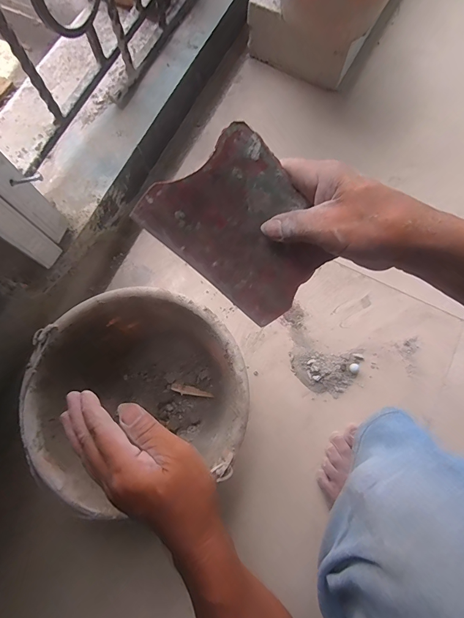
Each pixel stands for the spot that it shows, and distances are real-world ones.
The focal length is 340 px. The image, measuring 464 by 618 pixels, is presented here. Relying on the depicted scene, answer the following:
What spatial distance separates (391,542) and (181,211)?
0.898 feet

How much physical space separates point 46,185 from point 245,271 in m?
0.385

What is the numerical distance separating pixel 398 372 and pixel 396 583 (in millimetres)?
419

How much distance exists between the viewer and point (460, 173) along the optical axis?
0.798 m

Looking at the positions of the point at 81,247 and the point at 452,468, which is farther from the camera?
the point at 81,247

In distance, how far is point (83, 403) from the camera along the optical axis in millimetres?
295

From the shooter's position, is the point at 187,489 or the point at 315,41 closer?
the point at 187,489

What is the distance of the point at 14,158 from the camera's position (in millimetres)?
538

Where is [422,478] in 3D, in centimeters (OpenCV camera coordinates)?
(10.9, 9.7, 19.5)

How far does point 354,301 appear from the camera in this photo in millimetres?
573

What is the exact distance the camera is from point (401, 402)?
20.90 inches

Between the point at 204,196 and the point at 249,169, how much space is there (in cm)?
4.5

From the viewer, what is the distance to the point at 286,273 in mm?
323

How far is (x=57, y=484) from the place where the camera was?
361 millimetres

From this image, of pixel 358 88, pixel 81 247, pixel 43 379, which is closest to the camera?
pixel 43 379

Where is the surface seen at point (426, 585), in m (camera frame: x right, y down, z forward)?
(0.091, 0.129, 0.160)

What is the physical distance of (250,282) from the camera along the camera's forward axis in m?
0.332

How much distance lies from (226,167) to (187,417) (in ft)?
1.239

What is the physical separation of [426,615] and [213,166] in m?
0.298

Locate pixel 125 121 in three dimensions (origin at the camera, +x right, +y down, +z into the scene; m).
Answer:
(-0.172, -0.303, 0.552)

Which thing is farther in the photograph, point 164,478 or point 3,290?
point 3,290

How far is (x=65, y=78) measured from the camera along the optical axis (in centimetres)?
56.9

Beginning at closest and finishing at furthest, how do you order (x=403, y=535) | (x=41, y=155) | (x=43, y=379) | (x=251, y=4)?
(x=403, y=535) → (x=43, y=379) → (x=41, y=155) → (x=251, y=4)
